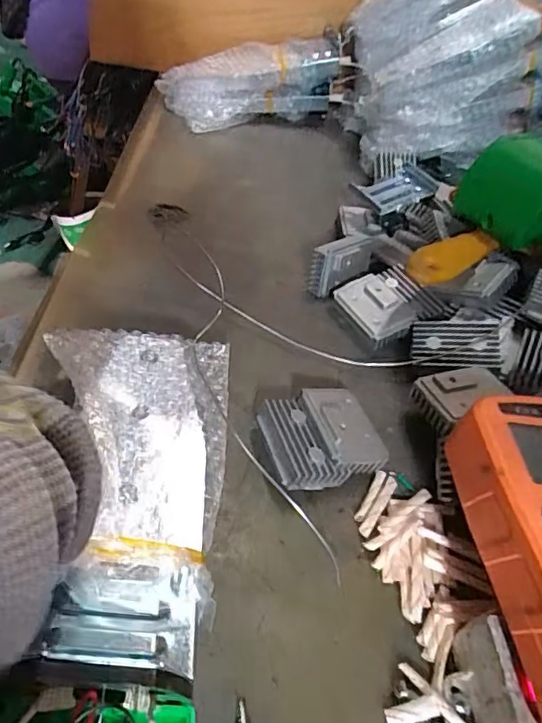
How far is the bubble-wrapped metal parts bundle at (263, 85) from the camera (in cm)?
52.7
